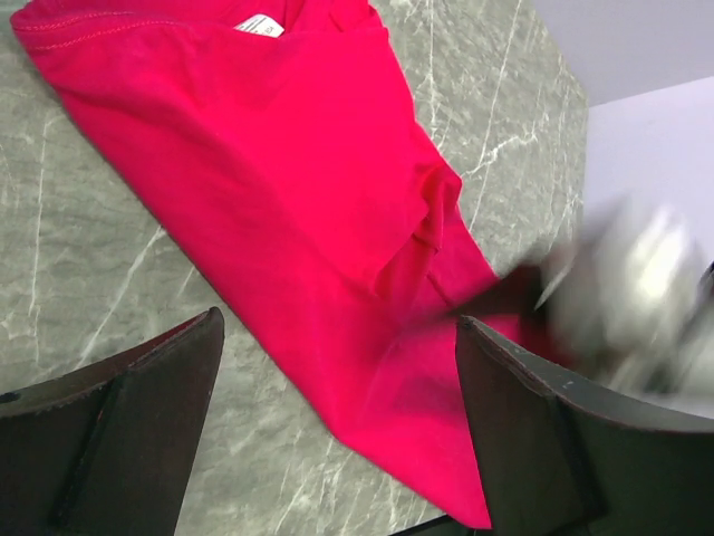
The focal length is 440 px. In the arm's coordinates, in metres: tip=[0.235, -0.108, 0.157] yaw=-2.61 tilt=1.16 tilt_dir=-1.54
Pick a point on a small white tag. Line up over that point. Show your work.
Small white tag: at (261, 25)
Spot straight below the gripper: (155, 309)
Gap right in the image ≈ 0.051 m
Gap up in the image ≈ 0.183 m
Image right, in the arm's axes = (cos(yaw), sin(yaw)) = (cos(-2.61), sin(-2.61)) = (-0.862, -0.507)
Image up, in the arm's axes = (-sin(yaw), cos(yaw)) = (0.507, -0.862)
Move = gap right * image right + gap up * image up = 0.051 * (-0.862, -0.507) + 0.183 * (0.507, -0.862) = (0.049, -0.184) m
Goal = tip + move = (0.235, -0.108) + (0.049, -0.184) = (0.284, -0.292) m
Distance to move = sqrt(0.049^2 + (-0.184)^2) = 0.190 m
Lined up before moving (within 0.02 m)? 0.190 >= 0.02, so no
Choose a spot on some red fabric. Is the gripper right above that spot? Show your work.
Red fabric: at (279, 155)
Spot straight below the gripper: (155, 309)
Gap right in the image ≈ 0.070 m
Gap up in the image ≈ 0.103 m
Image right, in the arm's axes = (cos(yaw), sin(yaw)) = (cos(-2.61), sin(-2.61)) = (-0.862, -0.507)
Image up, in the arm's axes = (-sin(yaw), cos(yaw)) = (0.507, -0.862)
Move = gap right * image right + gap up * image up = 0.070 * (-0.862, -0.507) + 0.103 * (0.507, -0.862) = (-0.008, -0.124) m
Goal = tip + move = (0.235, -0.108) + (-0.008, -0.124) = (0.227, -0.232) m
Distance to move = sqrt((-0.008)^2 + (-0.124)^2) = 0.124 m
Lined up (within 0.02 m)? 0.124 >= 0.02, so no
